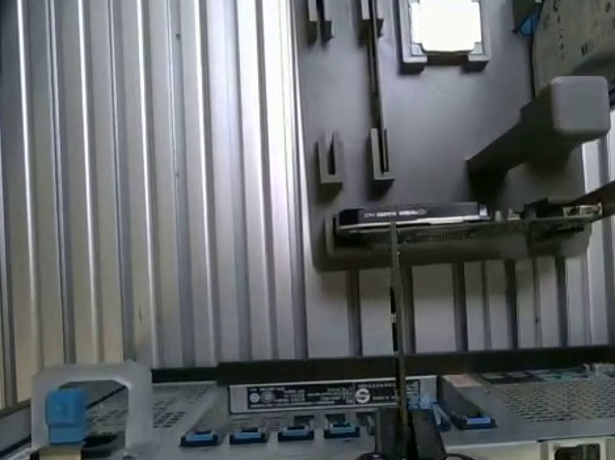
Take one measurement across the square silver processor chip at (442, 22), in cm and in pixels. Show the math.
True size ≈ 5.0 cm
Edges: (411, 22), (480, 22)
Size in pixels = 480 - 411 = 69 px
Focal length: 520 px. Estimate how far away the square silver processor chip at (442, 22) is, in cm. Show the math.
Distance from the camera = focal length * true size / size in pixels = 520 * 5.0 / 69 = 37.7 cm
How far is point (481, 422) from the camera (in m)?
0.23
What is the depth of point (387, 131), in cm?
36.3
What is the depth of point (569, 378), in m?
0.34
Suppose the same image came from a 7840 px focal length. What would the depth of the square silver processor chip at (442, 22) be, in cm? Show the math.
Distance from the camera = focal length * true size / size in pixels = 7840 * 5.0 / 69 = 568.1 cm
